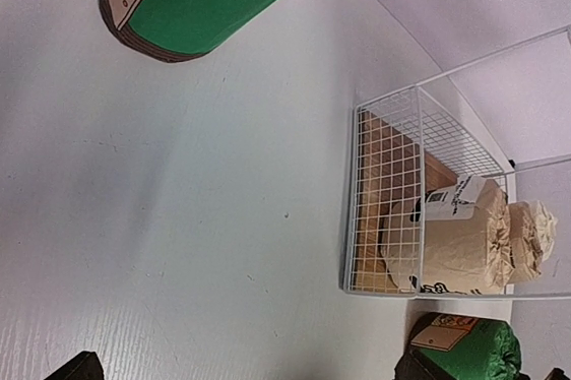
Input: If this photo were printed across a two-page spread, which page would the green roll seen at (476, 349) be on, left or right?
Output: Right.
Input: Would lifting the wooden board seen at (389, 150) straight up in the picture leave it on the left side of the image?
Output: No.
